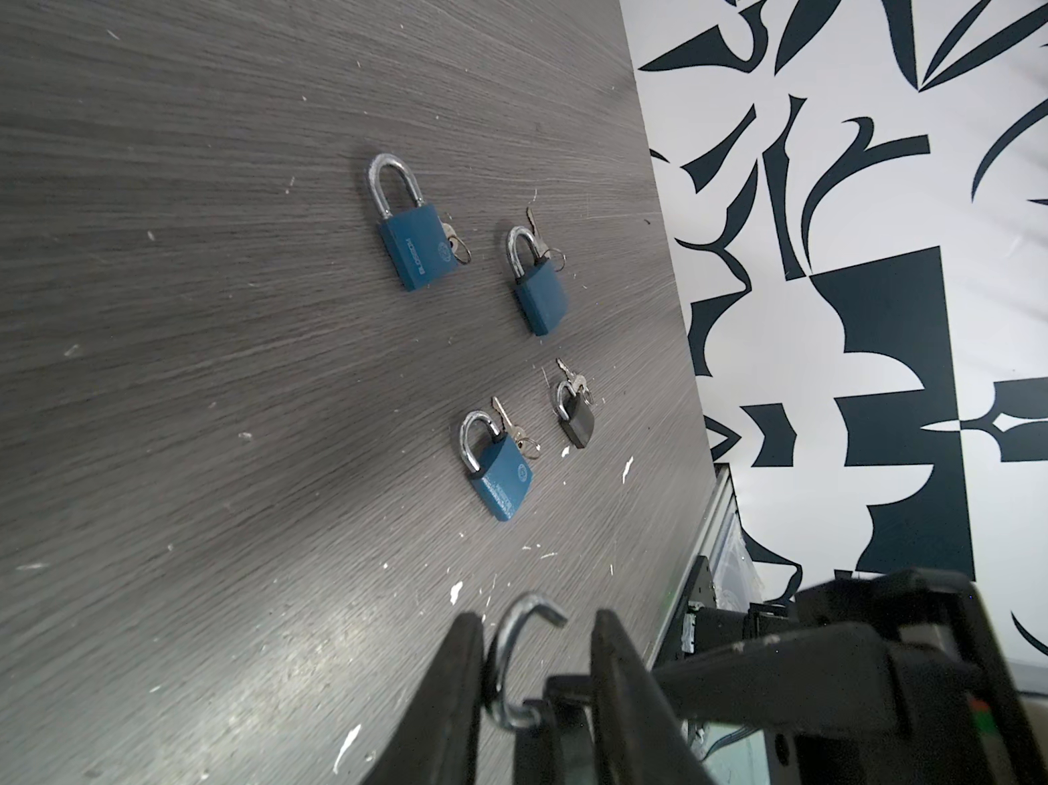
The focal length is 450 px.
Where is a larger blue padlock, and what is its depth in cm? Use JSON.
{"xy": [500, 472], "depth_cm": 26.4}
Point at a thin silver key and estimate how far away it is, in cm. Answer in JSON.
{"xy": [514, 430], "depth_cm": 30.0}
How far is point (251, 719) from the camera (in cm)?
16.0
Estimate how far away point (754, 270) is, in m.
0.64
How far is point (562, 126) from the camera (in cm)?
41.2
